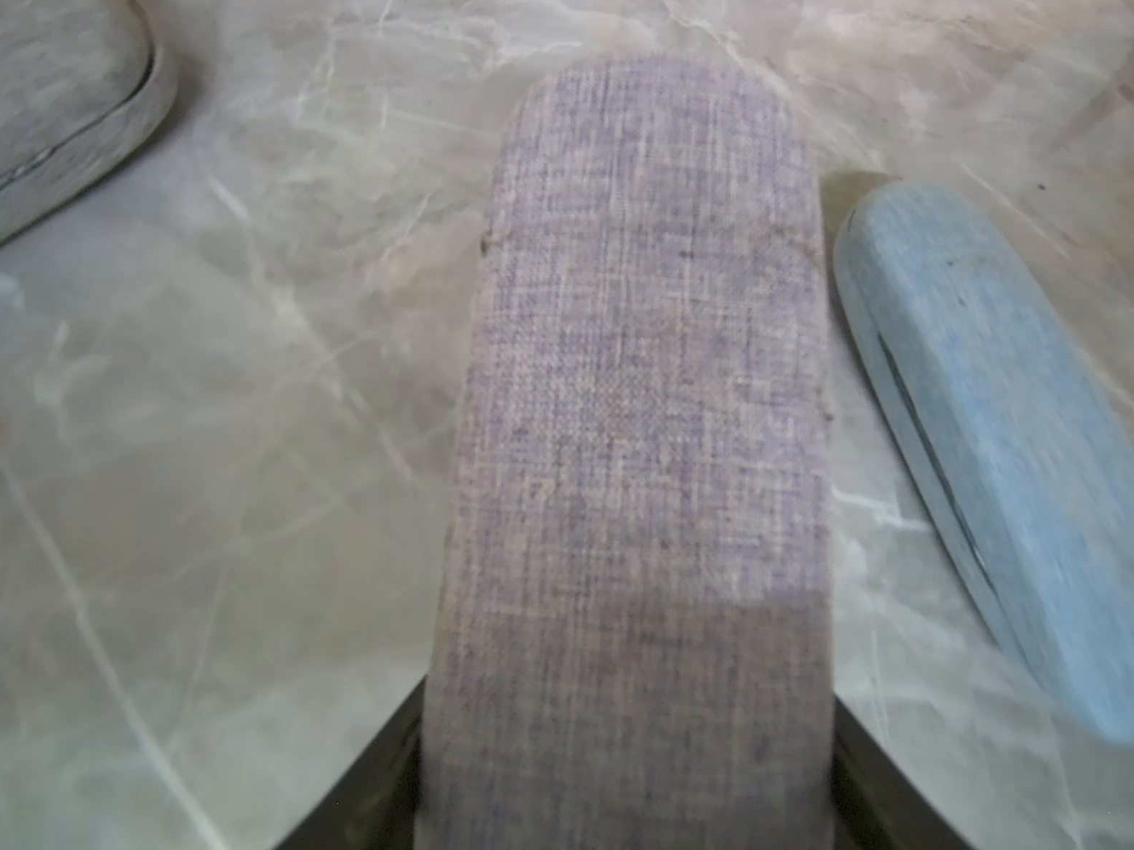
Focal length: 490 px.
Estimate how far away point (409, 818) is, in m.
0.070
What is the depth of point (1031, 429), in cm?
13.6
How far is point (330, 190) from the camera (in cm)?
17.6
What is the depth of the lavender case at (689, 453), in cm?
7.6
